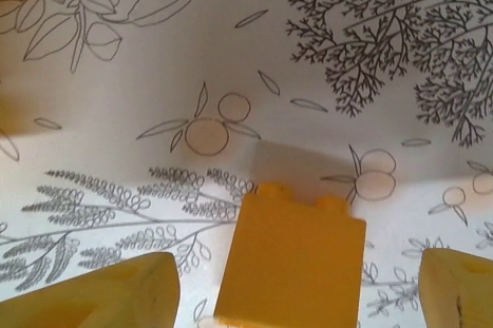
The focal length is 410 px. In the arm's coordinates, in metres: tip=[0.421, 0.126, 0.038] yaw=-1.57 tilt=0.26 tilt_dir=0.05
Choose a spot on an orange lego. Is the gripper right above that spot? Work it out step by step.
Orange lego: pixel (292, 276)
Where the gripper would land: (299, 255)
Error right in the picture ~ -0.001 m
Error up in the picture ~ -0.005 m
Picture right, in the arm's axes = (cos(yaw), sin(yaw)) = (cos(-1.57), sin(-1.57)) = (0.001, -1.000)
Picture up, in the arm's axes = (-sin(yaw), cos(yaw)) = (1.000, 0.001)
Move = error right * picture right + error up * picture up = -0.001 * (0.001, -1.000) + (-0.005) * (1.000, 0.001) = (-0.005, 0.001) m
Goal = tip + move = (0.421, 0.126) + (-0.005, 0.001) = (0.416, 0.127) m
Distance to move = sqrt((-0.005)**2 + 0.001**2) = 0.005 m
Lined up (within 0.02 m)? 0.005 < 0.02, so yes
